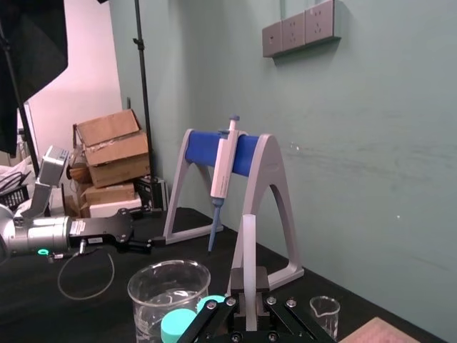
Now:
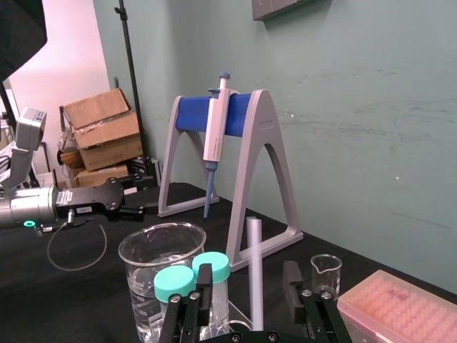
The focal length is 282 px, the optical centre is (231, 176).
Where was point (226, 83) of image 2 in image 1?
[235, 124]
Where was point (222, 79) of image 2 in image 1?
[232, 121]
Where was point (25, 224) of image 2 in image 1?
[39, 252]
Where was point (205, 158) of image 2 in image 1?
[212, 194]
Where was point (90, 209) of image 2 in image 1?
[101, 240]
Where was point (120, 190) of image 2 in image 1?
[130, 222]
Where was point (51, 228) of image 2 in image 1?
[62, 255]
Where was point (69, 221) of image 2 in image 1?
[81, 252]
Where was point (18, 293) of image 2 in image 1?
[26, 318]
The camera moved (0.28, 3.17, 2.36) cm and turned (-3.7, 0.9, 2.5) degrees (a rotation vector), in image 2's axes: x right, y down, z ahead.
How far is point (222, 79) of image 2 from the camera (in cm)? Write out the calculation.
Match in image 1: (232, 121)
Lens distortion: small
With the camera's turn undone = (232, 121) rotated by (3.7, -0.9, -2.5) degrees = (225, 102)
Shift in y = 102 - 79 = 23 px
Pixels from centre = 102 - 176 = -74 px
Depth = (focal length * move down - pixels from centre * move ahead) / shift = (282 * 3.17 - (-74) * 2.36) / 23 = (893.94 - (-174.64)) / 23 = 1068.58 / 23 = 46.5 cm
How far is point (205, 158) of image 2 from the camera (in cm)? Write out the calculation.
Match in image 1: (212, 194)
Lens distortion: small
With the camera's turn undone = (212, 194) rotated by (3.7, -0.9, -2.5) degrees = (208, 177)
Shift in y = 177 - 158 = 19 px
Pixels from centre = 177 - 176 = 1 px
Depth = (focal length * move down - pixels from centre * move ahead) / shift = (282 * 3.17 - 1 * 2.36) / 19 = (893.94 - 2.36) / 19 = 891.58 / 19 = 46.9 cm
